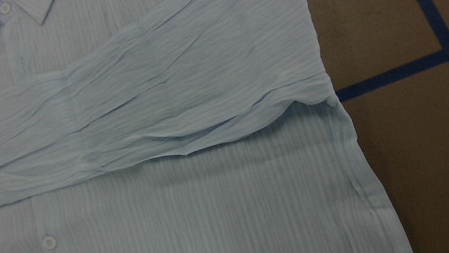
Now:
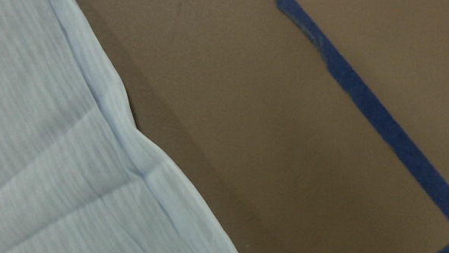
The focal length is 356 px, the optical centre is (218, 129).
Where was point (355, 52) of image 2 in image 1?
out of view
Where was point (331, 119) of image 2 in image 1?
out of view
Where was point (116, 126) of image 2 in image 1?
out of view
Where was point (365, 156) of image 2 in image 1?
out of view
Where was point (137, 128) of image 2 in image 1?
out of view
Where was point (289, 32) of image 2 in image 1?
out of view
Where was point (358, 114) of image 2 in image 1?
out of view
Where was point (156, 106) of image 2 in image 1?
out of view
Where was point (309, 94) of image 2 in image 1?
out of view
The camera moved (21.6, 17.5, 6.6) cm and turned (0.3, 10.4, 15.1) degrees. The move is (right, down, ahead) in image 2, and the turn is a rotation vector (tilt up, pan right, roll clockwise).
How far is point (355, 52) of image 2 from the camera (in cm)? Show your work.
Match in image 1: out of view, so can't triangulate
Depth by eye ≈ 17.5 cm
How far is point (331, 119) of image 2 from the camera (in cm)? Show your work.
Match in image 1: out of view, so can't triangulate
Depth by eye ≈ 17.2 cm
